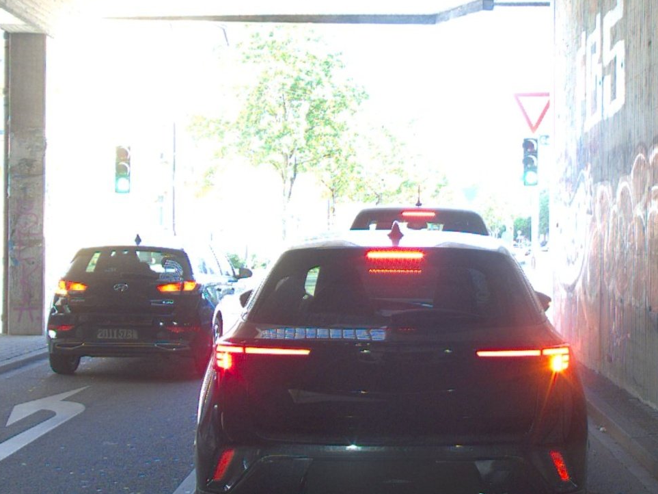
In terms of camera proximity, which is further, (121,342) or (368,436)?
(121,342)

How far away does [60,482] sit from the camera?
23.1 ft

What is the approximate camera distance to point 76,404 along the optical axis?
1016 cm

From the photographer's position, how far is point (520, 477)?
4.64m

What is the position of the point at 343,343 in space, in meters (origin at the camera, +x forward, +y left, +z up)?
(4.61, -0.06, -0.38)

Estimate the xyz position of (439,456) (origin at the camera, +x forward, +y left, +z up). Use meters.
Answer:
(4.46, -0.45, -0.81)

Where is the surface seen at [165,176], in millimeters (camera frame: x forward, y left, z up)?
(60517, 8700, 3641)

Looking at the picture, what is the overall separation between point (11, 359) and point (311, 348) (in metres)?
9.02

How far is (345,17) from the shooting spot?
17621 millimetres

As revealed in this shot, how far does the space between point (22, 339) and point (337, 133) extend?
41685 mm

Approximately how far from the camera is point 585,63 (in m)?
13.0

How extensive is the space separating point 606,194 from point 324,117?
1809 inches

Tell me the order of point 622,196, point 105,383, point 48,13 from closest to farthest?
point 622,196 → point 105,383 → point 48,13

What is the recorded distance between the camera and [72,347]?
38.6 ft

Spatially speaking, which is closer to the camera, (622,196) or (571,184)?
(622,196)

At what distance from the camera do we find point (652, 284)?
9.50 meters

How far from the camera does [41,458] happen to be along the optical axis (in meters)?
7.75

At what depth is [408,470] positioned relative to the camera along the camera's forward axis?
442 centimetres

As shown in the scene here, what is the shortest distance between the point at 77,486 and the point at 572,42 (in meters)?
9.34

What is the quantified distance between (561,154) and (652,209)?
5.42 m

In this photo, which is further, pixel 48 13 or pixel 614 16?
pixel 48 13

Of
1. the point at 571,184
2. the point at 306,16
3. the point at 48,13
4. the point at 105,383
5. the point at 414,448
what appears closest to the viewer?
the point at 414,448

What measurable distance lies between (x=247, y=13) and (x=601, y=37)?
707cm
